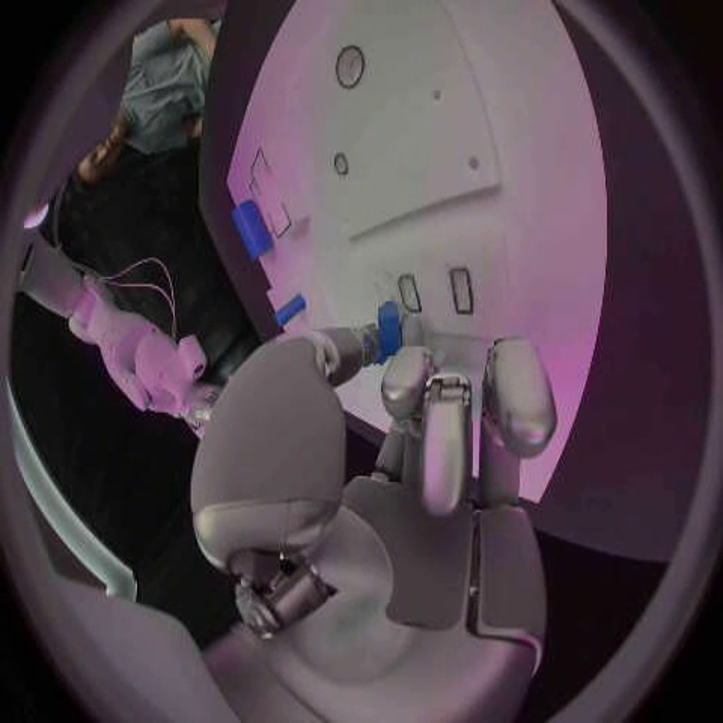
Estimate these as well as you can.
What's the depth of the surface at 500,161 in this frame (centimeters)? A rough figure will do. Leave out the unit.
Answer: 6
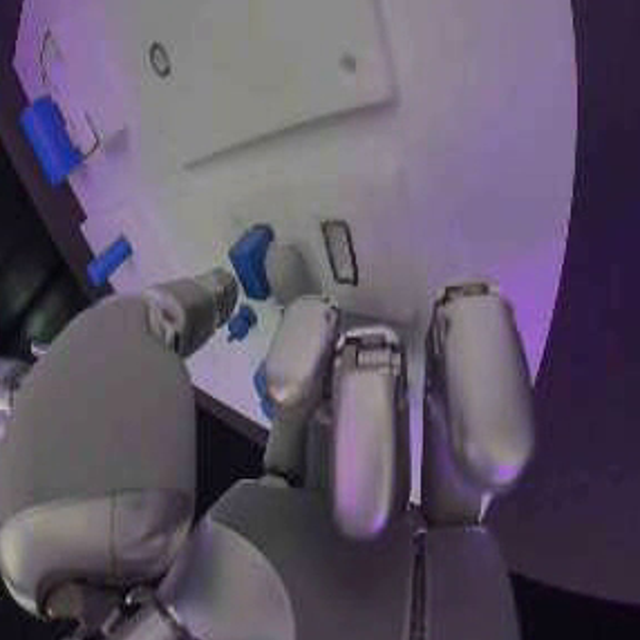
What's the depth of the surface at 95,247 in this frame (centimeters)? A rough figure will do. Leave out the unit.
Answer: 27
